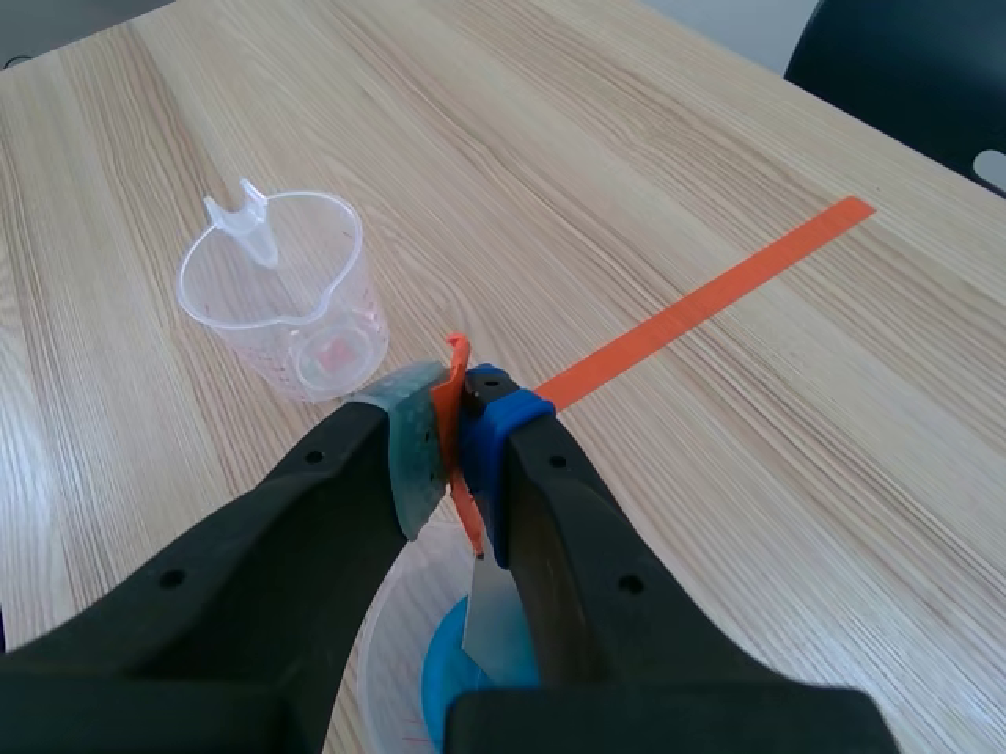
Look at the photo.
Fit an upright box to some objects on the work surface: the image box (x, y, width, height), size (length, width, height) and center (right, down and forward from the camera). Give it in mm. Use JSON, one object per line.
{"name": "clear plastic measuring cup", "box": [178, 179, 210, 222], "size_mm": [95, 94, 86], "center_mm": [-107, -37, 331]}

